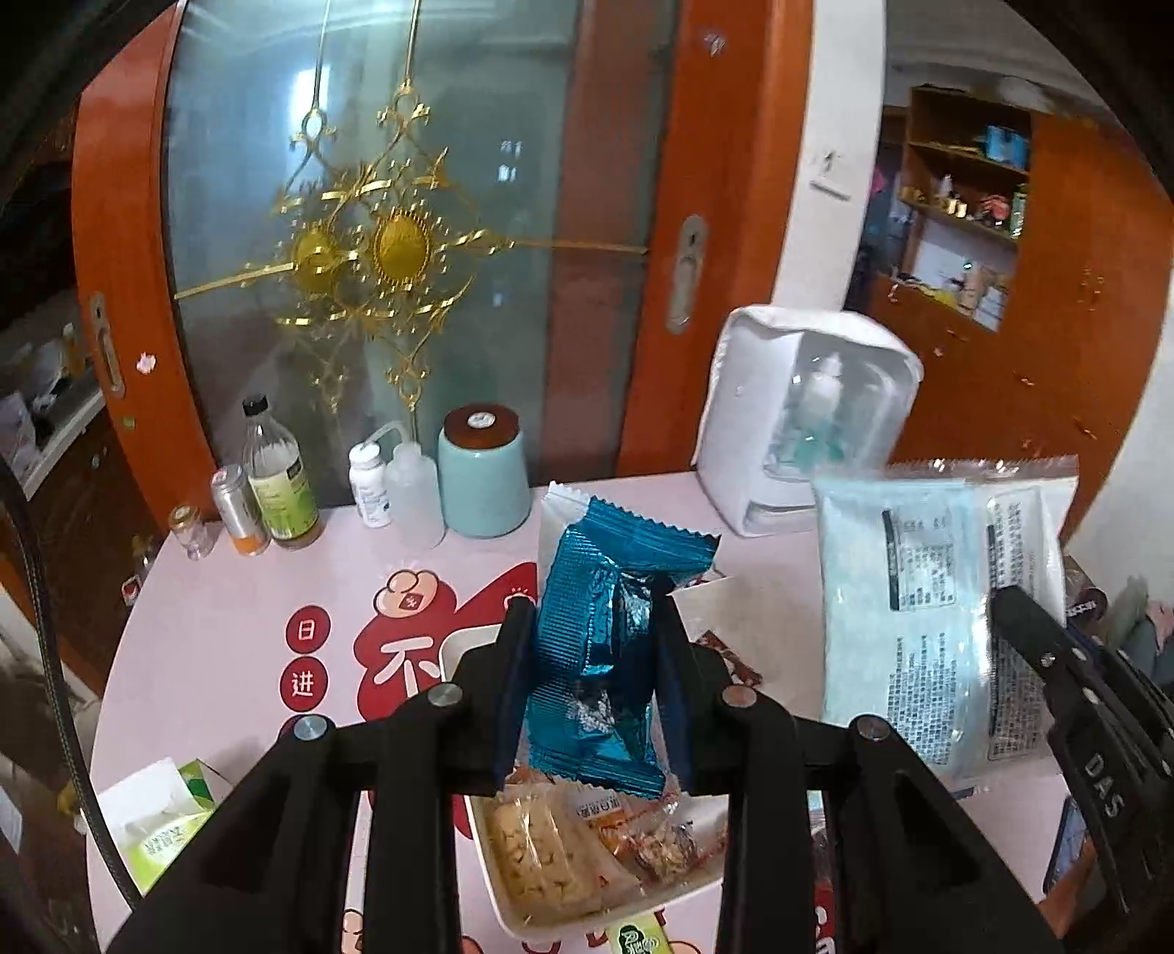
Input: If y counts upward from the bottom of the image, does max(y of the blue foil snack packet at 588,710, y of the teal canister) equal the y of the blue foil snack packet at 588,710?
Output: no
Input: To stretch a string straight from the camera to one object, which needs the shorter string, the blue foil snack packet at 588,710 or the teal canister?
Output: the blue foil snack packet
